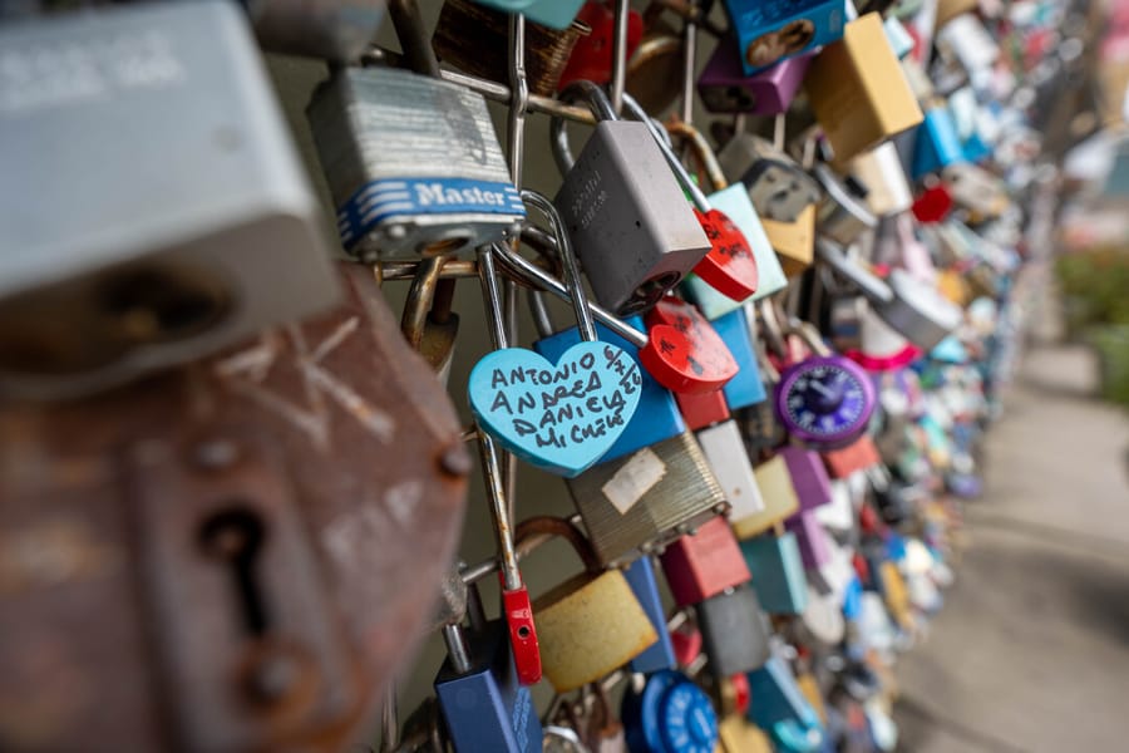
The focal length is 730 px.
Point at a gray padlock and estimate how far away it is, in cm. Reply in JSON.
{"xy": [625, 210], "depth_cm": 17.3}
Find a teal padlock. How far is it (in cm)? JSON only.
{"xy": [547, 389], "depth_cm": 16.5}
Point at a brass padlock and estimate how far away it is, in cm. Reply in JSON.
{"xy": [585, 615], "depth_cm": 20.9}
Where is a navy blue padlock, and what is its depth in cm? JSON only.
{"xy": [650, 399], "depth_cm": 19.6}
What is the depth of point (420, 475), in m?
0.119
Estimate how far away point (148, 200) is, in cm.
9.1
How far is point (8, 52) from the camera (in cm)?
9.4
